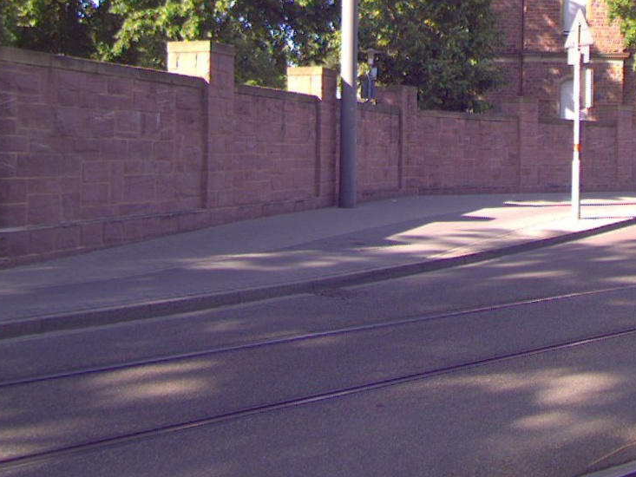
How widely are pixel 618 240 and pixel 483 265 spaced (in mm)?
3815

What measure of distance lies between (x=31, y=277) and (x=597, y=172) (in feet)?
70.8

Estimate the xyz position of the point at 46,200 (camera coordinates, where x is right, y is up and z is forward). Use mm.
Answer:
(-3125, 434, 10022)

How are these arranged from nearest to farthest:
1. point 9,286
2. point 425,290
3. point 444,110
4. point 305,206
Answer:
point 9,286, point 425,290, point 305,206, point 444,110

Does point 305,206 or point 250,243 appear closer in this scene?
point 250,243

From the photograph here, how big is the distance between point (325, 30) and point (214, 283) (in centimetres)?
2667

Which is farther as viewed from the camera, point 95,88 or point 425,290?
point 95,88

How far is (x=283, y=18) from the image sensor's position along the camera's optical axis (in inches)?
1472

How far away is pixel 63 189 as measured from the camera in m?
10.3

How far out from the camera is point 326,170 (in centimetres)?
1706

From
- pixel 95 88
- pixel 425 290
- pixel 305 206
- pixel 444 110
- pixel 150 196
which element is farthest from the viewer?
pixel 444 110

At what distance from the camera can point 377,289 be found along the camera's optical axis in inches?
354

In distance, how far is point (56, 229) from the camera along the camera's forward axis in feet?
33.2

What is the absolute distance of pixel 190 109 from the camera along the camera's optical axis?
12623mm

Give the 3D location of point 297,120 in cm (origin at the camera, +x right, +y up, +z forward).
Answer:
(-38, 215, 1595)

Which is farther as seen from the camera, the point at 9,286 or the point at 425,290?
the point at 425,290

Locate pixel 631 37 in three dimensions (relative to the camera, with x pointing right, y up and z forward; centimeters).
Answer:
(1488, 912, 3923)

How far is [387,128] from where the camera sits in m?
20.4

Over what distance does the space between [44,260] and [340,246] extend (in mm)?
3546

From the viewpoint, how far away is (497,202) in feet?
60.5

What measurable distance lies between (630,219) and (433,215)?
4578 mm

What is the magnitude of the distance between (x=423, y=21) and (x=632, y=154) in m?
8.31

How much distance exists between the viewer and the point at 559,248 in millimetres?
12233
